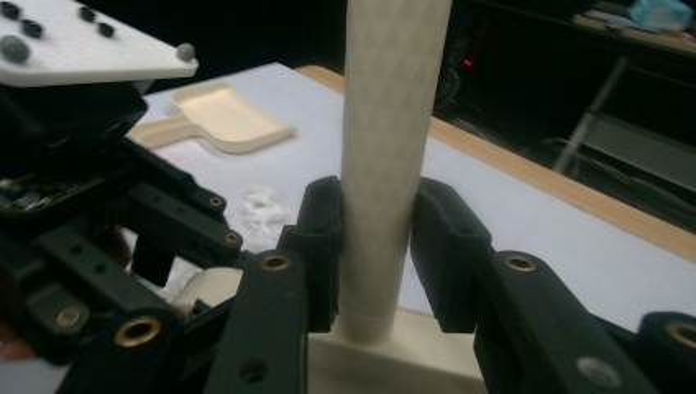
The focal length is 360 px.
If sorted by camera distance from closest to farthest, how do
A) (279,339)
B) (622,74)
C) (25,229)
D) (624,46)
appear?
(279,339) → (25,229) → (624,46) → (622,74)

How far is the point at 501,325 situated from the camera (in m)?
0.068

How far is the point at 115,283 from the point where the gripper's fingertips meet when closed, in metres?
0.085

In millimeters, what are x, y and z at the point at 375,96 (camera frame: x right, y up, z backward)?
(6, 22, -79)

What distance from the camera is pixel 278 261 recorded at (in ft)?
0.244

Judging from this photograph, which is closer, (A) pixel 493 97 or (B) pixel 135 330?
(B) pixel 135 330

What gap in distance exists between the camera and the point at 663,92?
4.179 feet

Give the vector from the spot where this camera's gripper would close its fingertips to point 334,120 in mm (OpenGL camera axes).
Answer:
(-28, 117, -409)

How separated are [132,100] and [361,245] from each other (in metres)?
0.108

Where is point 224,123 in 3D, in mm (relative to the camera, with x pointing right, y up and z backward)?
(-166, 98, -479)

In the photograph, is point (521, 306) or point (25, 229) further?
point (25, 229)

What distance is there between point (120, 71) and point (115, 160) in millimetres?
45

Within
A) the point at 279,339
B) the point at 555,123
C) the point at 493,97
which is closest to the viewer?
the point at 279,339

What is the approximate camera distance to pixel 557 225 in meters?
0.391

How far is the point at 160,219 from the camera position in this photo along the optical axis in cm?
14.9

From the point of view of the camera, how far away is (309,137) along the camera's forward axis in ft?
1.569

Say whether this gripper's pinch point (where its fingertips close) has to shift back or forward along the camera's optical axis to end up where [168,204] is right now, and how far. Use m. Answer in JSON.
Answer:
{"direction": "forward", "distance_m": 0.038}

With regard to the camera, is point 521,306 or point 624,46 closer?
point 521,306

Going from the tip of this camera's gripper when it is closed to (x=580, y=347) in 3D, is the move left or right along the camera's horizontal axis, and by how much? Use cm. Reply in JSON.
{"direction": "right", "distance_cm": 2.5}

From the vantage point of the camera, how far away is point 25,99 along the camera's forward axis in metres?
0.108

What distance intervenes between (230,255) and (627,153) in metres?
1.745

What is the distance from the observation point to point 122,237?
166mm

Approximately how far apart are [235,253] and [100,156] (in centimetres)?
6.5

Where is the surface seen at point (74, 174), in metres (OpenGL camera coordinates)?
(-0.100, 0.008, -0.129)

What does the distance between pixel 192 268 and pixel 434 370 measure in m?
0.237

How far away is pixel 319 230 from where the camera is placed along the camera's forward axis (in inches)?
3.05

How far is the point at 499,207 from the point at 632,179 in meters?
1.431
